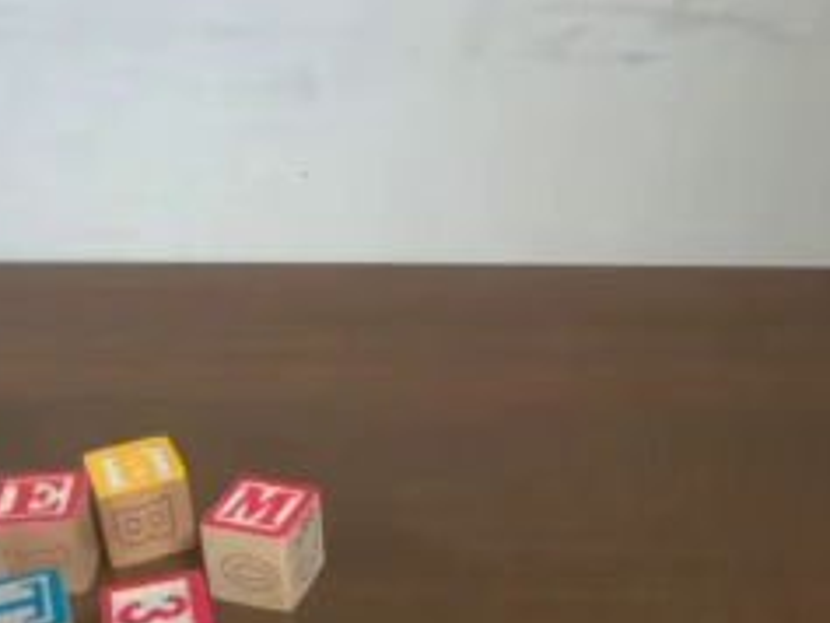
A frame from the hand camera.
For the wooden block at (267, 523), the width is 1.5 inches.
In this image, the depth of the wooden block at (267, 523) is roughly 14.4 inches.
